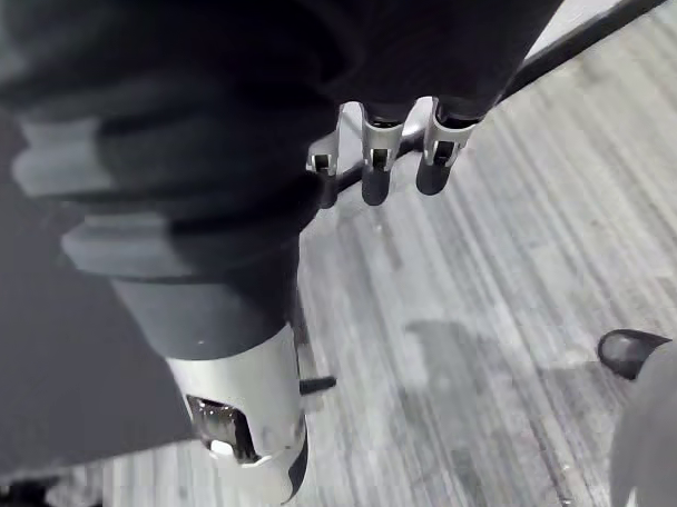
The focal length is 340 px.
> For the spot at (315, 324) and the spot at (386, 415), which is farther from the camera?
the spot at (315, 324)
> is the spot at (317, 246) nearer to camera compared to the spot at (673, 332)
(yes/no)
no
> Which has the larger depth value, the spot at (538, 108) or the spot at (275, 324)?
the spot at (538, 108)
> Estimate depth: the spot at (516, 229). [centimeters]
59.5cm
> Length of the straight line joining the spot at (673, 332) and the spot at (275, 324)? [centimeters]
62.3cm
